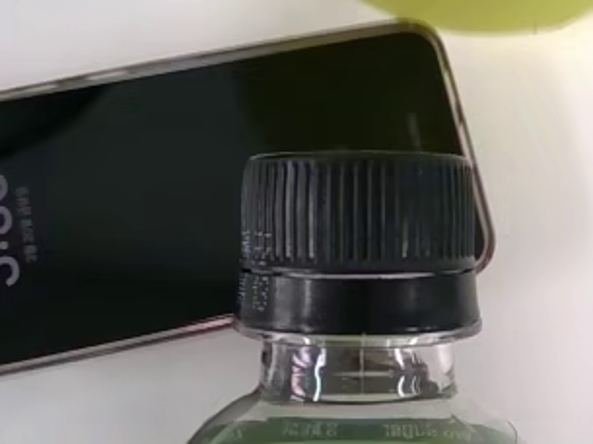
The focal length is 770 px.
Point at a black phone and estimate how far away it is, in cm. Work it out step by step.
Position in the image: (109, 211)
Edge pixels: (150, 65), (200, 330)
Size in pixels = sqrt((200 - 150)^2 + (330 - 65)^2) = 270 px
Physical size ≈ 7.8 cm
Distance from the camera = focal length * physical size / size in pixels = 770 * 7.8 / 270 = 22.2 cm
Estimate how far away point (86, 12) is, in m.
0.263
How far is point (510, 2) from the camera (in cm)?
25.0
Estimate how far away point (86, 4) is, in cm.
26.4
